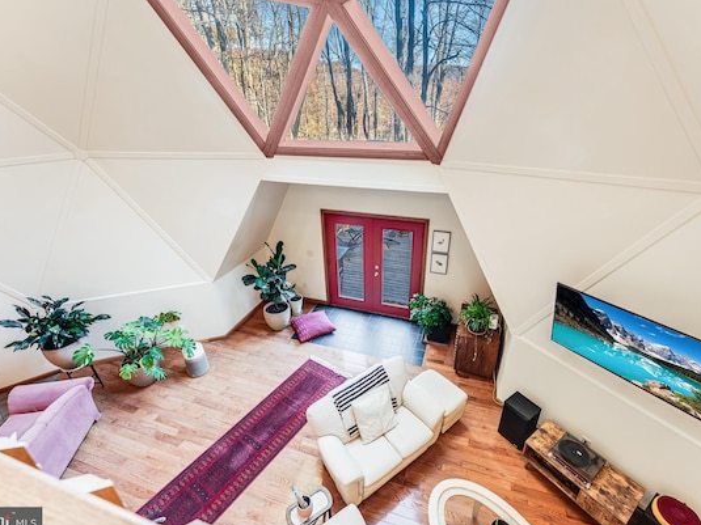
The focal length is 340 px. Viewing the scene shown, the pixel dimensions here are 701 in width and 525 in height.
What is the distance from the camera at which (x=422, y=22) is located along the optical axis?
292cm

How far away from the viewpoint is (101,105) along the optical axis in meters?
3.85

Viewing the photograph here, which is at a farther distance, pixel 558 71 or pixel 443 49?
pixel 443 49

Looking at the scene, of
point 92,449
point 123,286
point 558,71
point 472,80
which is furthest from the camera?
point 123,286

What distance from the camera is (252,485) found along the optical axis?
3480mm

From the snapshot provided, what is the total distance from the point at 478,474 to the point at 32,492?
3914 millimetres

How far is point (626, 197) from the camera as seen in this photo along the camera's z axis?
250cm

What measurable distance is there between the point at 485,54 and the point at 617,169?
1426mm

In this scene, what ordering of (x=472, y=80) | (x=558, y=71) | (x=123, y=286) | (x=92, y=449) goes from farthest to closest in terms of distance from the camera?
(x=123, y=286), (x=92, y=449), (x=472, y=80), (x=558, y=71)

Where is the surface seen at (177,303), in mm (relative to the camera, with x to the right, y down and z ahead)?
(-2486, 585, 5072)

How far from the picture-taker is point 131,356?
4.40 meters

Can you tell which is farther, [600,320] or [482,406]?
[482,406]

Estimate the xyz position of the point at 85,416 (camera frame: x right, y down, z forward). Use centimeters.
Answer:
(-290, 170, 394)

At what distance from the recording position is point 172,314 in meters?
4.79

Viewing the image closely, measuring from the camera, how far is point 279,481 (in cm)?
349

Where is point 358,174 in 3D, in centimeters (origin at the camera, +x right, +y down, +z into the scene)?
(11, -108, 411)

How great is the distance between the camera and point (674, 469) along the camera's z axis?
2.66 meters

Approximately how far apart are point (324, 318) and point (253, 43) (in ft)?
12.9

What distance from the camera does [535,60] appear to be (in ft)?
8.02

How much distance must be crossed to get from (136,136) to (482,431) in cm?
533

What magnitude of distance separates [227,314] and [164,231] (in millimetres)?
1549

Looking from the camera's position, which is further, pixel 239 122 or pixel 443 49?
pixel 239 122

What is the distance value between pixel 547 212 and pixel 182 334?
181 inches
